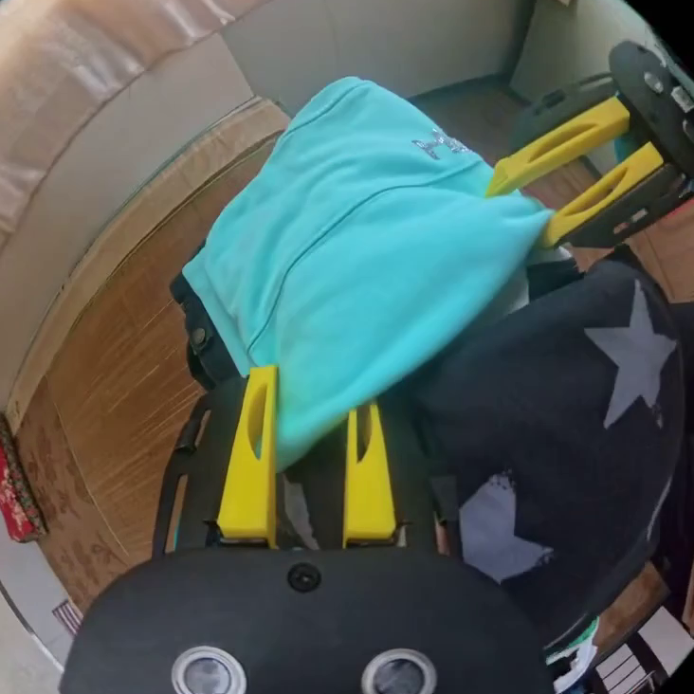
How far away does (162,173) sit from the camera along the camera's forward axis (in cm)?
49.0

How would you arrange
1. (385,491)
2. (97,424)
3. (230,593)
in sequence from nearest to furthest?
(230,593), (385,491), (97,424)

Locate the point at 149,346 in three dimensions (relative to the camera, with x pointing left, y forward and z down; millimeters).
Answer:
(423, 478, -8)

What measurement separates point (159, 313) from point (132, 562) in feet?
2.378

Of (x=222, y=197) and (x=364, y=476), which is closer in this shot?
(x=364, y=476)

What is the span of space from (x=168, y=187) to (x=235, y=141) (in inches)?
7.57

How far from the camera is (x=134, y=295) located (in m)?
0.482

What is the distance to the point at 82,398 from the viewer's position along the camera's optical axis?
0.483 metres

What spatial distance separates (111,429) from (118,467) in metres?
0.100

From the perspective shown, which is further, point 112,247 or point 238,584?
point 112,247

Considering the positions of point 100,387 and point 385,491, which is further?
point 100,387

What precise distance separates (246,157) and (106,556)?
3.914 ft

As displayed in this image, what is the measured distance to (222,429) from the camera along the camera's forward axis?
8.0cm

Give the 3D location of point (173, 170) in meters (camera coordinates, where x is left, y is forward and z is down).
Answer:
(0.409, 0.489, -0.447)

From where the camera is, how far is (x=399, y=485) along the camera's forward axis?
70 millimetres

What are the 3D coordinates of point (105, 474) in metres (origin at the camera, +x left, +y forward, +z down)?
(0.628, 0.466, 0.327)

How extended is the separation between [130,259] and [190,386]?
0.353 meters

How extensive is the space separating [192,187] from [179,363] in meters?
0.399

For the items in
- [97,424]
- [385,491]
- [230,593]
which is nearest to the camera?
[230,593]

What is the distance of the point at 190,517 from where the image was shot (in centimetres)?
5.4

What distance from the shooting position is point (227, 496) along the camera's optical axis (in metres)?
0.061

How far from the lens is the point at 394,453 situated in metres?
0.079

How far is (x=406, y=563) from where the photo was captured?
0.045 meters
